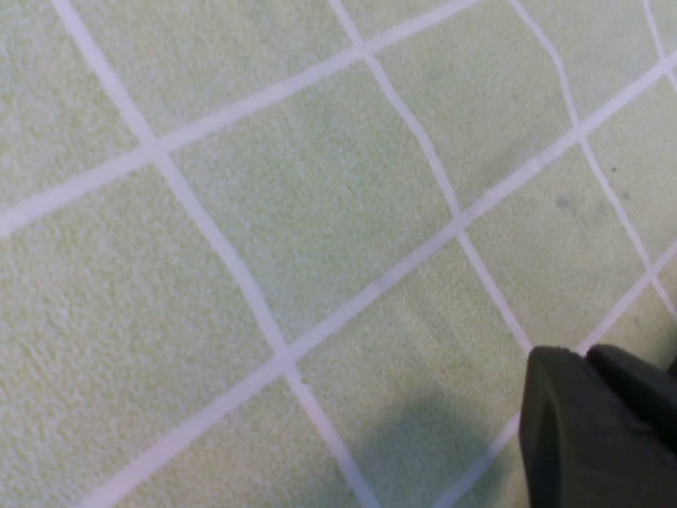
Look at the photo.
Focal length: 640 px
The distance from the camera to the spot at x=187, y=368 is 10 centimeters.
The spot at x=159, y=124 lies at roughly 10 centimeters from the camera.
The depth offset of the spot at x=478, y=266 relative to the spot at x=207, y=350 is 3 centimeters.
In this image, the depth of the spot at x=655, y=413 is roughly 9 centimeters.
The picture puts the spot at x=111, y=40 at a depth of 10 centimeters.
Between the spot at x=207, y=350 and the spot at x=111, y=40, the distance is 5 centimeters.
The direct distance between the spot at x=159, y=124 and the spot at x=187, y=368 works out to 4 centimeters.
